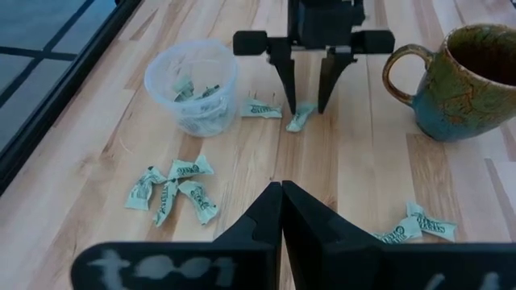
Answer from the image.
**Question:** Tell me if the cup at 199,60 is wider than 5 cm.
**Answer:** yep

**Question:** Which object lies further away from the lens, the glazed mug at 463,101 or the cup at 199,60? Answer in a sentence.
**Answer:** Of the glazed mug at 463,101 and the cup at 199,60, the one sitting further away is the cup.

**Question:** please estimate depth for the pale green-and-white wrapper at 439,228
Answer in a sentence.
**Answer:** The distance from the camera to the pale green-and-white wrapper at 439,228 is 26.8 cm.

